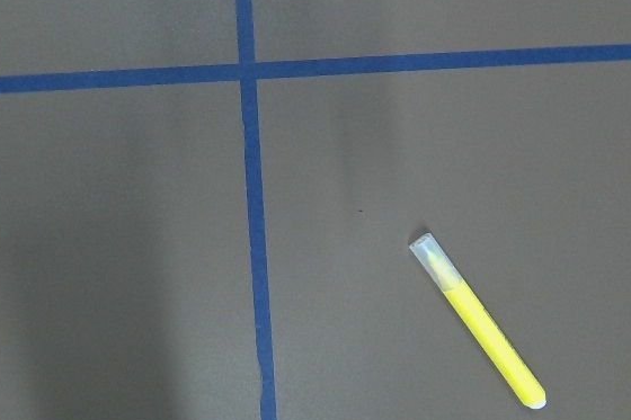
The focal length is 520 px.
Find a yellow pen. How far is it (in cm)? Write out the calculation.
Pixel: (425, 248)
Edge pixels: (418, 238), (541, 407)
Apparent size = √((541 - 418)² + (407 - 238)²) = 209 px
Actual size ≈ 14.0 cm
Depth = focal length · actual size / apparent size = 520 · 14.0 / 209 = 34.8 cm
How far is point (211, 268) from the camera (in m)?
0.327
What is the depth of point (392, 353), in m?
0.338
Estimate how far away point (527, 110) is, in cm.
33.2
